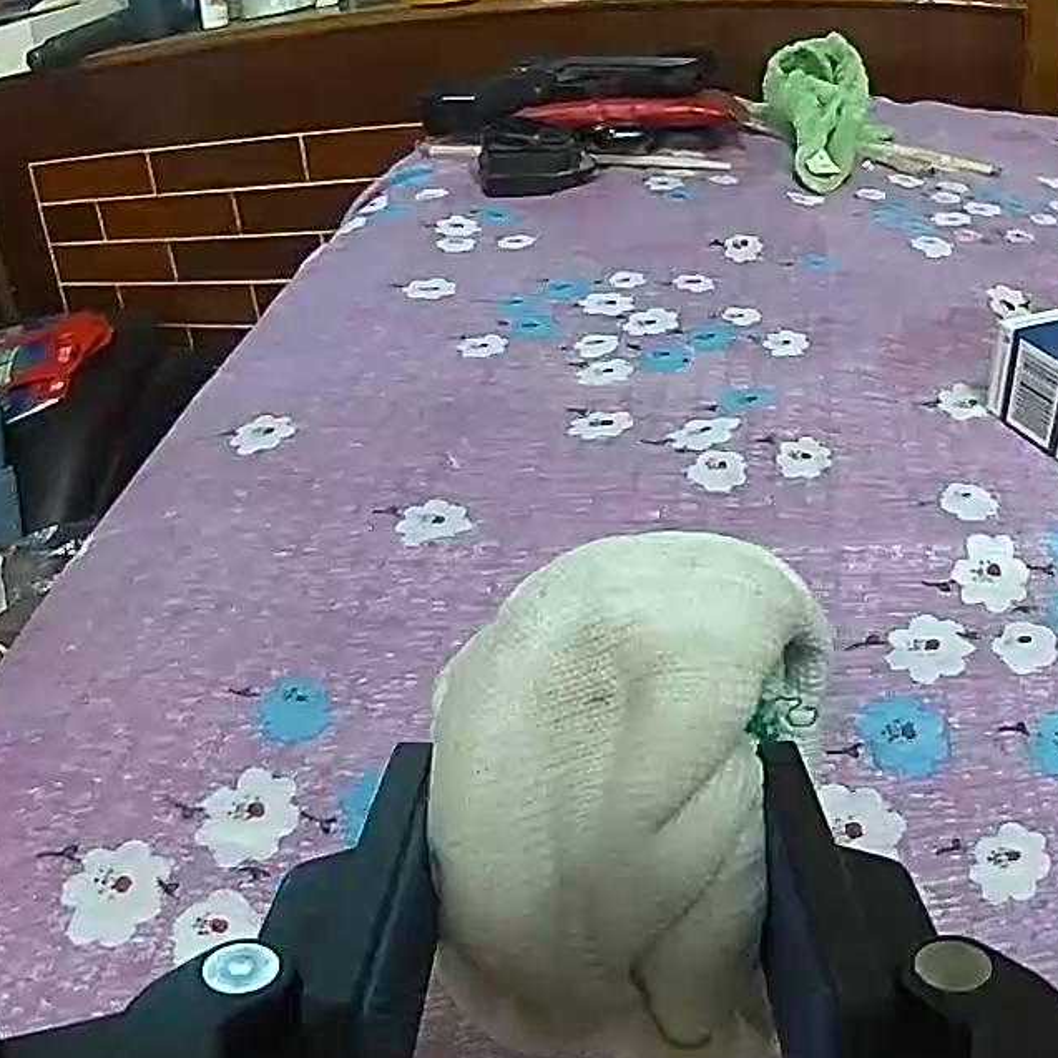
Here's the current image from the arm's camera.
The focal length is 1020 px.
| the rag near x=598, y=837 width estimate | 3.4 cm. |
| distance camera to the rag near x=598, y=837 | 9.3 cm. |
